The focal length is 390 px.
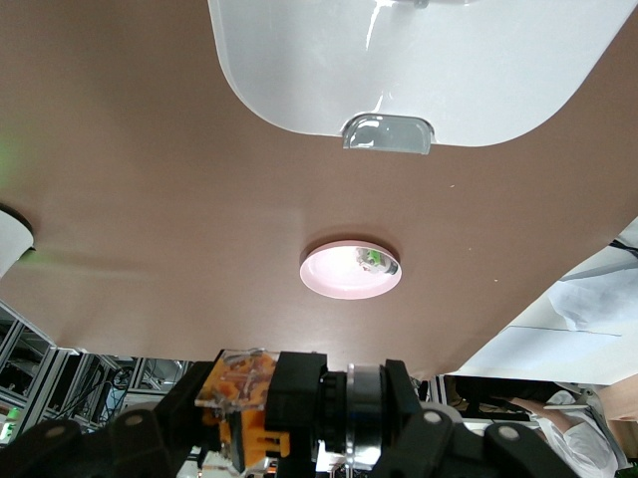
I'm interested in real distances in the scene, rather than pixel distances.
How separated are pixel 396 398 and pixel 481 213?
0.51 m

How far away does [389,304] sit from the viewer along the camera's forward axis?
0.83 metres

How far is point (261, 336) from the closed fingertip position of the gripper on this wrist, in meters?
0.88

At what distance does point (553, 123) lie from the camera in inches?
17.39

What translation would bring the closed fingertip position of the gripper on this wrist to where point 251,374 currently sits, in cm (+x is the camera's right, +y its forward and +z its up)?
(-1.5, -2.6, 1.5)

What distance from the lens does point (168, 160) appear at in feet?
1.68

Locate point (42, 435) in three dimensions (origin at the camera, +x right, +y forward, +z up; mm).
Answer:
(-74, 101, -51)

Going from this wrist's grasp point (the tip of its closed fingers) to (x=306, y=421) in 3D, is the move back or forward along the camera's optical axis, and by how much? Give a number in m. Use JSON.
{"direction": "back", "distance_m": 0.041}

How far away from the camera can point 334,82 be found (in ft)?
0.81

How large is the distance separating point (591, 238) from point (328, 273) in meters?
0.43

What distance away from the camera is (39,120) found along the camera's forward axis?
468mm

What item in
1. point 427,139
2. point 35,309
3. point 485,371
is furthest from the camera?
point 485,371

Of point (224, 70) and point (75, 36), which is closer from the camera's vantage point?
point (224, 70)

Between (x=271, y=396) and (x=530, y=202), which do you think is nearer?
(x=271, y=396)

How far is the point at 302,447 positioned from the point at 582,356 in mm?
1221

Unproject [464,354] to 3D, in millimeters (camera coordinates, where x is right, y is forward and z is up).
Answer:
(393, 1066, -307)

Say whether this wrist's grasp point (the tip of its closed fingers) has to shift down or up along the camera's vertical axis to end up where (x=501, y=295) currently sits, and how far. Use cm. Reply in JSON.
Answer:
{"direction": "down", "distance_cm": 4.4}

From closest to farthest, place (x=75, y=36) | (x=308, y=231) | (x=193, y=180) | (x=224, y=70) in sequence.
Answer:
(x=224, y=70) < (x=75, y=36) < (x=193, y=180) < (x=308, y=231)

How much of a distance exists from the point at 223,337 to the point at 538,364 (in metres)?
0.92

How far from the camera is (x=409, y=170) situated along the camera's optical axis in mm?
511

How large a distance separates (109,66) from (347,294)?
1.728 feet

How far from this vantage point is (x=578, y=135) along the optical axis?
455 millimetres

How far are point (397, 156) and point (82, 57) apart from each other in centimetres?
36.7

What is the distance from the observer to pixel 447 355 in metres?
1.07

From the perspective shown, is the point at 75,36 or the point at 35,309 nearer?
the point at 75,36

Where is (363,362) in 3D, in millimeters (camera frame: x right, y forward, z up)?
(123, 1155, -359)

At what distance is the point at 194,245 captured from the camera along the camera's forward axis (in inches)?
26.60
